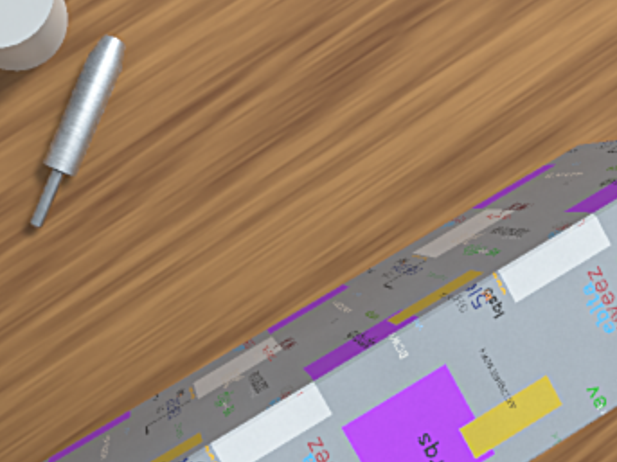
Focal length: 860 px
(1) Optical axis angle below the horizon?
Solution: 79 degrees
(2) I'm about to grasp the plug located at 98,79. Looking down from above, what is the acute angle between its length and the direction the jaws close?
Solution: 67 degrees
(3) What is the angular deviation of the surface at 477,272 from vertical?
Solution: 1 degree
